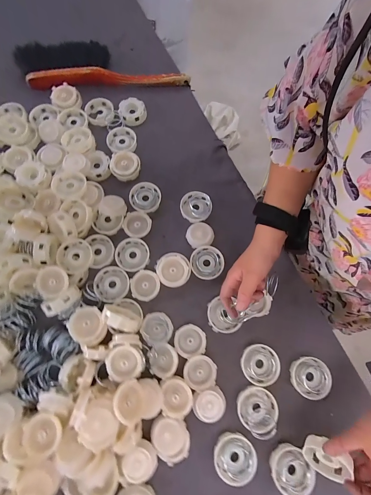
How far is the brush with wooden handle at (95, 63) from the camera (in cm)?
52.9
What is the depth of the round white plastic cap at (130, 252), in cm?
45.5
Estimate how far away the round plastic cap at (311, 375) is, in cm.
40.4
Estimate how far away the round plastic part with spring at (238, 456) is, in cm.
37.4
